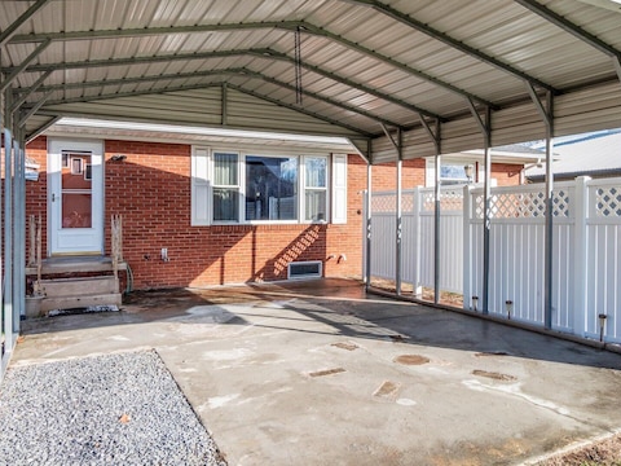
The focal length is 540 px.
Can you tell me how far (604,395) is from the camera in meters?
4.04

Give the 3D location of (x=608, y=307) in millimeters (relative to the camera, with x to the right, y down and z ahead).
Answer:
(3180, 794, 5506)

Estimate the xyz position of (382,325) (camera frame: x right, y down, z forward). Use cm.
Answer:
(92, 118, 677)

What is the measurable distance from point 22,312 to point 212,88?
417 centimetres

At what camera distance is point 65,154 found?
9375 mm

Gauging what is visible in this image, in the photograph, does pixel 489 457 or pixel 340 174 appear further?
pixel 340 174

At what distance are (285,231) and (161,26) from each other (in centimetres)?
619

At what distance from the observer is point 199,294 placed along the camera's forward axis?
9.53 meters

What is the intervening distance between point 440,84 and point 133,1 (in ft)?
12.0

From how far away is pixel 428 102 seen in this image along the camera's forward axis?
7450 millimetres

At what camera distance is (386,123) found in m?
8.79

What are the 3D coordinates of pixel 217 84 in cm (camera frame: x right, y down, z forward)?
(-142, -229, 838)

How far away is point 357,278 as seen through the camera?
11566 mm

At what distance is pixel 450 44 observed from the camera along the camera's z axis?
213 inches

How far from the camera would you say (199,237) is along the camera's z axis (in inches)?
410

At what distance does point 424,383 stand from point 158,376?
2.30 meters

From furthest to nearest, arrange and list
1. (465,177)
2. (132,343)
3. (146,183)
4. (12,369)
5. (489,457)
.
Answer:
(465,177), (146,183), (132,343), (12,369), (489,457)

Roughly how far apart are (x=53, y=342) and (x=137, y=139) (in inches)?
178

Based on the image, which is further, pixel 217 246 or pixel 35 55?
pixel 217 246

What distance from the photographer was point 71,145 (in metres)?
9.40

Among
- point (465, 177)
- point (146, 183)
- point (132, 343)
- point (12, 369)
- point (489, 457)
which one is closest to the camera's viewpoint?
point (489, 457)

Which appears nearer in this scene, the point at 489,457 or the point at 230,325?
the point at 489,457

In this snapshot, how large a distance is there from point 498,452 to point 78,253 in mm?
8174
